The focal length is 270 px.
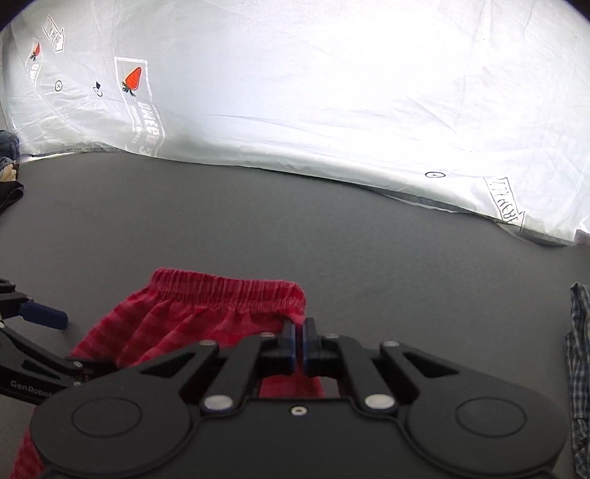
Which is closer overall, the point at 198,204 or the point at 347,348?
the point at 347,348

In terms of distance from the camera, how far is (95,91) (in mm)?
334

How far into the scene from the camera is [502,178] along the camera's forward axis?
0.285 meters

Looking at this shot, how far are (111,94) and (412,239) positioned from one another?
1.760 ft

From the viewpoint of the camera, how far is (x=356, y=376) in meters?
0.068

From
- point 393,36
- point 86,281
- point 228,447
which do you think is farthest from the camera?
point 86,281

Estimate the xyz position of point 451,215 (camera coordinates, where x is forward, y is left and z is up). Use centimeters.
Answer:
(35.2, -21.7, 5.6)

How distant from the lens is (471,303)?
0.246m

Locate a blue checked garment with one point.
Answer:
[577,369]

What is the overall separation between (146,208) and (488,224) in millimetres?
491

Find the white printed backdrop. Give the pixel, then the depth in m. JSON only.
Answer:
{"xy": [332, 111], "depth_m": 0.291}

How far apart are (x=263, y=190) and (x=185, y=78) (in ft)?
0.643

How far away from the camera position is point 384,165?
1.104ft

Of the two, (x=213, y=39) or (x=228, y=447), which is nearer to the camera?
(x=228, y=447)

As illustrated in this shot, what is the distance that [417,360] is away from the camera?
0.256 ft

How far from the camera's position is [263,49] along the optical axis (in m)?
0.240

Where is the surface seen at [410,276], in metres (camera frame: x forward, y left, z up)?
(0.268, -0.114, -0.023)

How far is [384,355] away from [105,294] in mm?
263

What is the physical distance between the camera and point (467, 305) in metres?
0.245
